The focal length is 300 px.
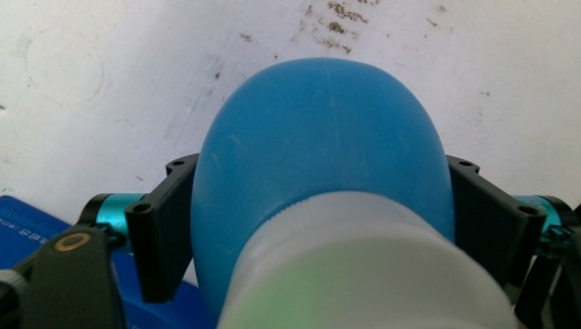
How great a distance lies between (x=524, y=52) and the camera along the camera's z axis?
0.676 feet

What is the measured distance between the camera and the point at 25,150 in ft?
0.680

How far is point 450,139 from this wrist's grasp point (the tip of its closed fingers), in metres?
0.152

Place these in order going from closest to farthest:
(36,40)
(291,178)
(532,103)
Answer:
(291,178), (36,40), (532,103)

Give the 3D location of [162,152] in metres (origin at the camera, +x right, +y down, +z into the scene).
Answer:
(-0.092, -0.008, 0.212)

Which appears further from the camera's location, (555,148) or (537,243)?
(555,148)

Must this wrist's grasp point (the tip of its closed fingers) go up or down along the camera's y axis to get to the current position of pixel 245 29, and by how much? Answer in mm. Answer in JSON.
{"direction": "up", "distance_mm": 97}

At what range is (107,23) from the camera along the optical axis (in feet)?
0.628

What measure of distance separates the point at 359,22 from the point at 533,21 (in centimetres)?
12.0

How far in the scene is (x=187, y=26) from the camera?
194 mm

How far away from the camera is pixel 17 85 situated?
198 millimetres

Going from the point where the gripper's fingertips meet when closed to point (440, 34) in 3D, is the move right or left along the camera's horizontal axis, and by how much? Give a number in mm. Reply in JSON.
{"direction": "right", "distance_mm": 92}

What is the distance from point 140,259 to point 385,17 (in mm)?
200

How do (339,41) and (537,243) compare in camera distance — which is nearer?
(537,243)

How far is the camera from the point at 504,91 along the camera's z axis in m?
0.211

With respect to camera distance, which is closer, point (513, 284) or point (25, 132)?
point (513, 284)

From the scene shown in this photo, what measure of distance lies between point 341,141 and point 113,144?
0.194 m

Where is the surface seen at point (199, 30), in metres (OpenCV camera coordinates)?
(-0.060, -0.088, 0.195)

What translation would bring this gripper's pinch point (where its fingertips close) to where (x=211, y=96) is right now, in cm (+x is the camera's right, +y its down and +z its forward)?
(-6.4, -5.4, 9.1)

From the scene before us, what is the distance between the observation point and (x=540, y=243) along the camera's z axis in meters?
0.071

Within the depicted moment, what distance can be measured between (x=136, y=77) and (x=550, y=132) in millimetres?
300

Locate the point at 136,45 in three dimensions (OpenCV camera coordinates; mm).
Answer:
(-102, -78, 195)

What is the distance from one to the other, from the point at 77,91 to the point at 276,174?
198 mm

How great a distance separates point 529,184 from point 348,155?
0.232 meters

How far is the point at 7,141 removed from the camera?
0.205 m

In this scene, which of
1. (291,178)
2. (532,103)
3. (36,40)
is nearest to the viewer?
(291,178)

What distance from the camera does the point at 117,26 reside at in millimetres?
192
